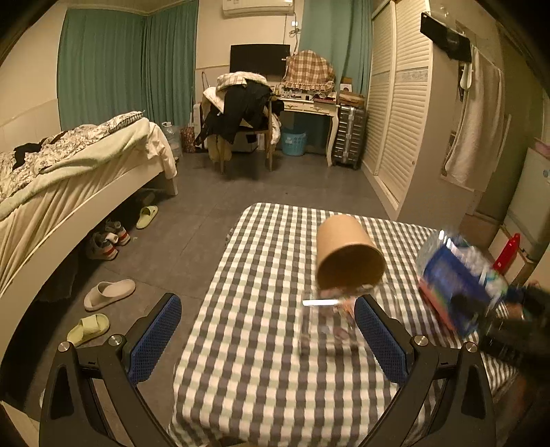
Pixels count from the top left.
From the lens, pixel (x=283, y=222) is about 38.3cm away.
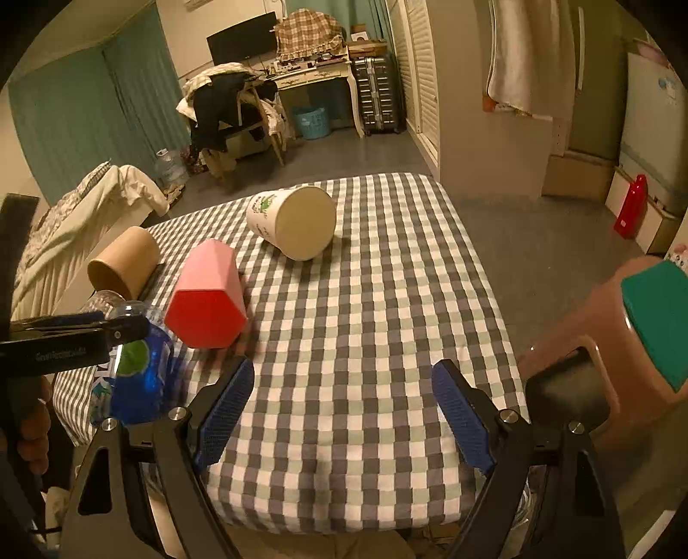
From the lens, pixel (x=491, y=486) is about 4.4cm away.
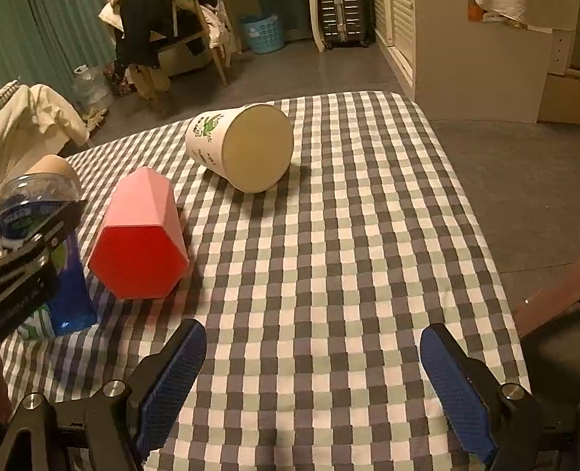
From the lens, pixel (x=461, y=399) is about 7.1cm away.
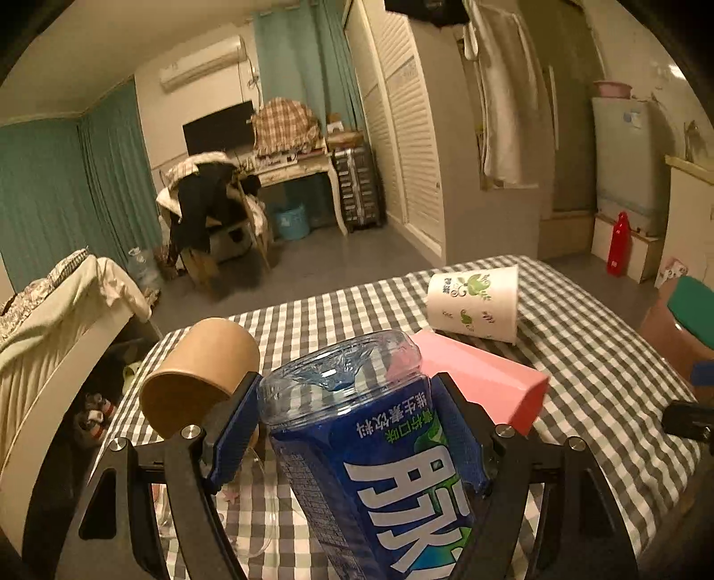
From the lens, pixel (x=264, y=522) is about 12.5cm away.
